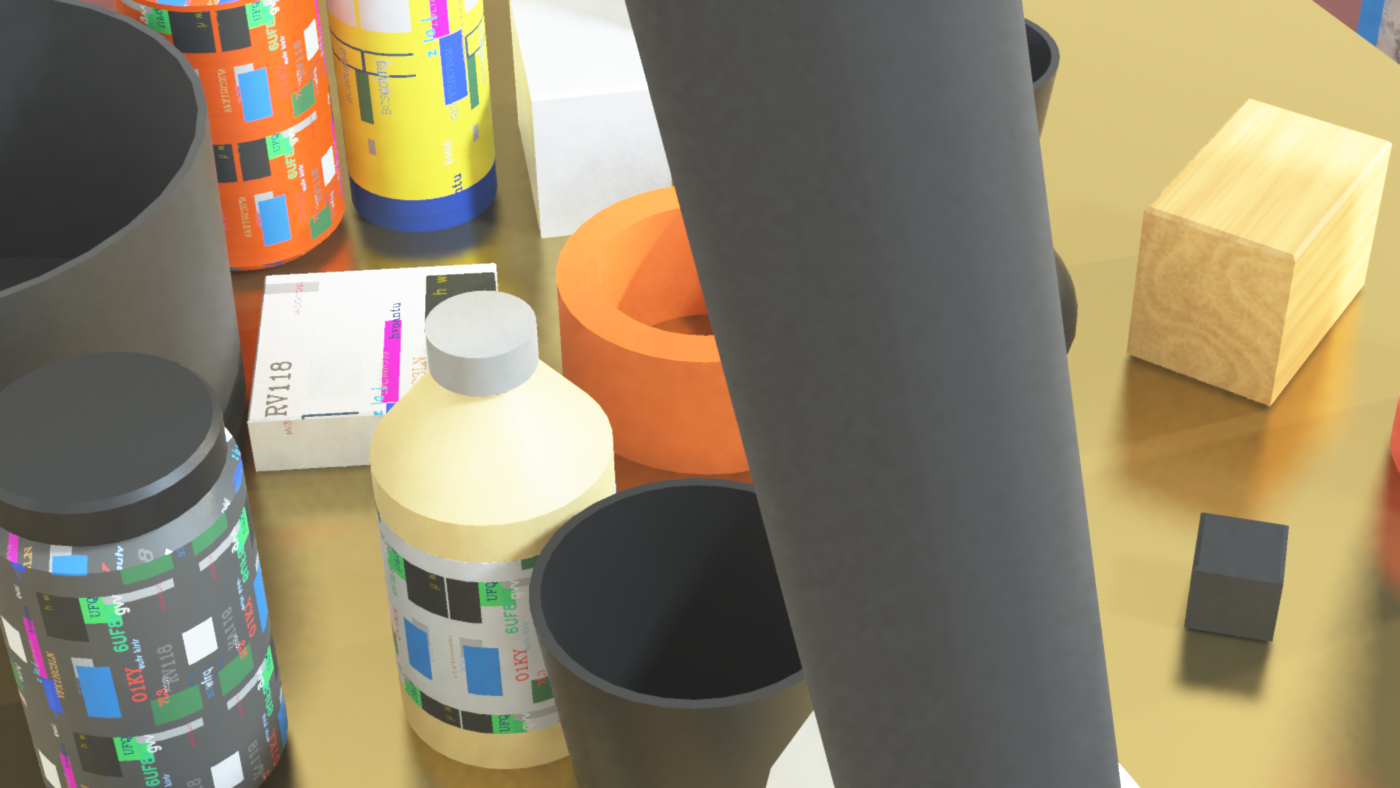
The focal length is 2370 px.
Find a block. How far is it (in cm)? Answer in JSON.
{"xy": [1256, 249], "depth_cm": 78.8}
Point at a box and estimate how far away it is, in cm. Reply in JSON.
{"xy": [342, 358], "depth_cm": 81.4}
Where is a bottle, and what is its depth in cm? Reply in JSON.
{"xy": [481, 526], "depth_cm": 63.7}
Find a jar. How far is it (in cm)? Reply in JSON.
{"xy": [134, 580], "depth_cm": 61.4}
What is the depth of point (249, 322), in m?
0.870
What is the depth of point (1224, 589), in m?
0.723
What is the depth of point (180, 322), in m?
0.755
